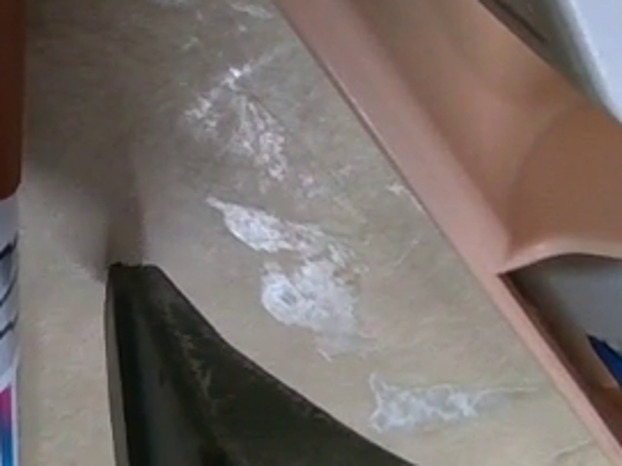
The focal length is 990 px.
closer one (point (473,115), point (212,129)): Point (473,115).
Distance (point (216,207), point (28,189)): 2.9 cm.
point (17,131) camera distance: 12.7 cm.
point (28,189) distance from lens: 14.1 cm.
